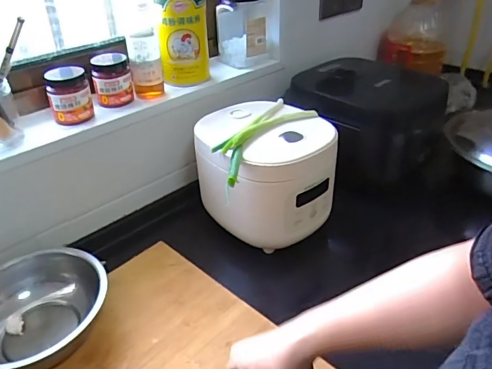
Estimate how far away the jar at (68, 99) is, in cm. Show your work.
Opposite edges: (63, 66), (76, 124)
Physical size ≈ 10.4 cm
Size in pixels = √((76 − 63)² + (124 − 66)²) = 59 px
Focal length ≈ 420 px
Distance = focal length × physical size ÷ size in pixels = 420 × 10.4 ÷ 59 = 74.0 cm
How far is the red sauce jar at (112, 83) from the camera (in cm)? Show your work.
Opposite edges: (107, 52), (119, 107)
Physical size ≈ 10.3 cm
Size in pixels = √((119 − 107)² + (107 − 52)²) = 56 px
Distance = focal length × physical size ÷ size in pixels = 420 × 10.3 ÷ 56 = 77.2 cm
